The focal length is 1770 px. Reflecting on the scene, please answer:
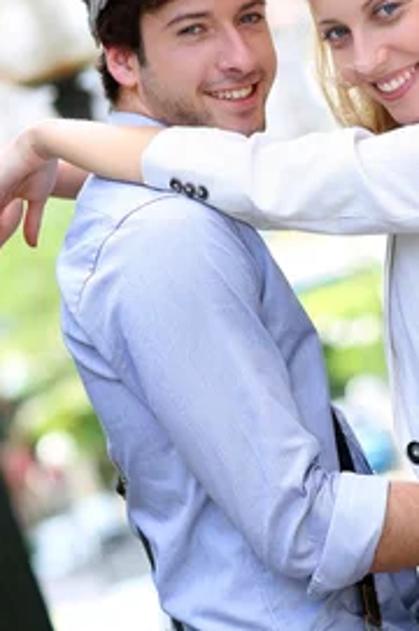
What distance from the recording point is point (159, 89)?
2358 mm

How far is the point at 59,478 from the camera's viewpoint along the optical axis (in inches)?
2311

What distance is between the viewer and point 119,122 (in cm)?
242

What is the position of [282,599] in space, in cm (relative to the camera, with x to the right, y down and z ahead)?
(9, 35, 219)

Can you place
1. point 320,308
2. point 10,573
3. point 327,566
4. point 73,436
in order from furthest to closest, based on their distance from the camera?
point 73,436, point 320,308, point 10,573, point 327,566

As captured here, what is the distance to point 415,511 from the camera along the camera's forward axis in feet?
6.79

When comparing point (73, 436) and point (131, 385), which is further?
point (73, 436)

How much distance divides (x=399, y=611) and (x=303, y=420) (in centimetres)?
29

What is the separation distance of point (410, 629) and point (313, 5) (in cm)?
82

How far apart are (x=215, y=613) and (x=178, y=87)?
27.1 inches

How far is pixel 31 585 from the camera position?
17.7ft

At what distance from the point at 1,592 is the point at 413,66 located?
2841mm

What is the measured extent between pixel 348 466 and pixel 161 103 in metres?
0.54

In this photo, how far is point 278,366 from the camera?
2113 millimetres

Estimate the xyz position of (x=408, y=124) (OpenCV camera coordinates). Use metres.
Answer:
(0.26, -0.25, 2.29)

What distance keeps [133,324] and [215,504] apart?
268 mm

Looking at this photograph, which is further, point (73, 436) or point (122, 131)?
point (73, 436)

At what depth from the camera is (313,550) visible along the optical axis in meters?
2.06

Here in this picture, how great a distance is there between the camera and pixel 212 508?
7.24 feet

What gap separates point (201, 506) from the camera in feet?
7.23

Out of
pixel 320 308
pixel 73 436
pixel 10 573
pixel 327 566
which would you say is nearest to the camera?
pixel 327 566

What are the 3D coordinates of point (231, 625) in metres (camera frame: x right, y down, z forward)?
(0.03, 0.39, 2.21)
